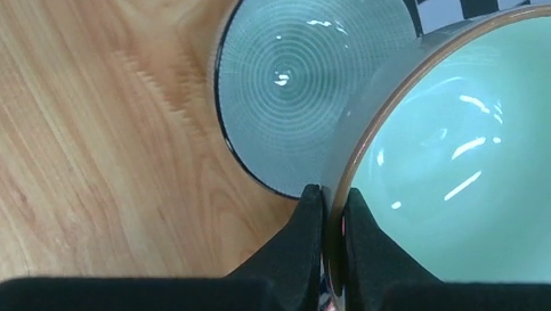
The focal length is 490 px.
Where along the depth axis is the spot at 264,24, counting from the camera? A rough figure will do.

Maybe 9 inches.

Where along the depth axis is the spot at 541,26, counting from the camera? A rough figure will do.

Maybe 5 inches.

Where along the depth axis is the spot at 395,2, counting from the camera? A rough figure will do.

Maybe 9 inches.

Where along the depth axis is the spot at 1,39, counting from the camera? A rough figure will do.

Maybe 8 inches.

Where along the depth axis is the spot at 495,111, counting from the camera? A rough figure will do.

Maybe 7 inches.

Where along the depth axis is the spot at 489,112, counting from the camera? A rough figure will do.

Maybe 7 inches.

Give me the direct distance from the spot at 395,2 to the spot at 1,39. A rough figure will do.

That's roughly 7 inches.

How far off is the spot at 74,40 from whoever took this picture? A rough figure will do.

Looks like 9 inches.

